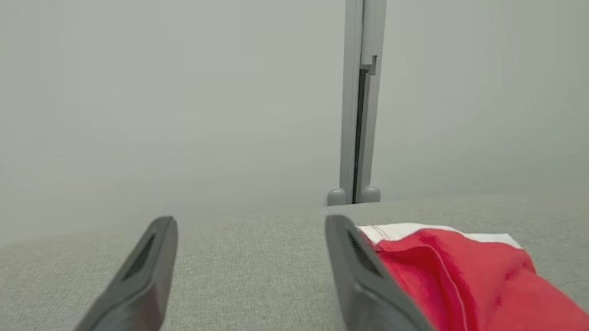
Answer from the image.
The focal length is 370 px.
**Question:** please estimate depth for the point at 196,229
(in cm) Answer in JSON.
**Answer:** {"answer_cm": 43.2}

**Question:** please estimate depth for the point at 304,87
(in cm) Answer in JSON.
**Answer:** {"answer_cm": 73.5}

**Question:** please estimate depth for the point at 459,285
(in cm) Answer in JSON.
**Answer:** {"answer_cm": 22.5}

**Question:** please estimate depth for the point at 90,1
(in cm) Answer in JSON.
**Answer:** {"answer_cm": 62.2}

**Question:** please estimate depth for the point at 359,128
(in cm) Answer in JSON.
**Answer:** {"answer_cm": 80.0}

